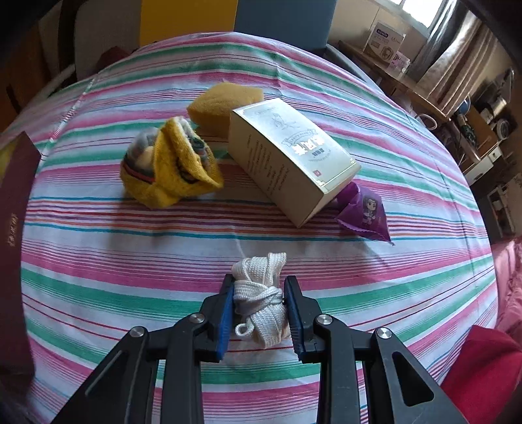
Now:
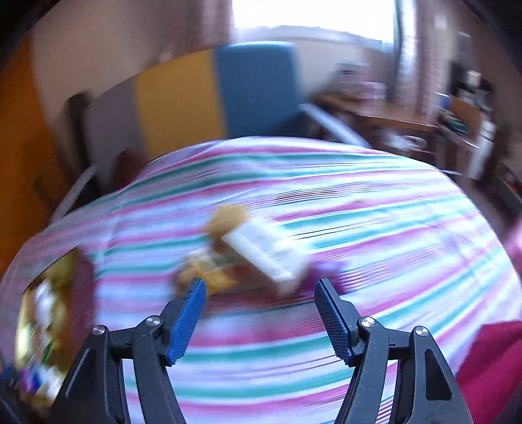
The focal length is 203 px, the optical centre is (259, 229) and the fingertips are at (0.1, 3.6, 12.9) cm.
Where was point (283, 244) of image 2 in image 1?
[319, 139]
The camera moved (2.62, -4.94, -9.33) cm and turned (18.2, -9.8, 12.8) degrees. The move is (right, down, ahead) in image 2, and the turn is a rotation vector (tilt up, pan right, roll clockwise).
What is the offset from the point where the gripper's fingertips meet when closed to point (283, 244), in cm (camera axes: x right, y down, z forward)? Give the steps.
Same point in image 1: (319, 139)
Lens distortion: too large to triangulate
Depth ≈ 23.7 cm
Right of the camera = (x - centre x) · depth / focal length = (283 - 259) · 23.7 / 203 = 2.8 cm
Down from the camera = (y - centre y) · depth / focal length = (244 - 229) · 23.7 / 203 = 1.8 cm
Offset = (right, down, depth) - fingertips = (2.8, 1.8, 23.7) - (0.1, 3.6, 12.9) = (2.7, -1.8, 10.8) cm
Is that point where the fingertips would close? no
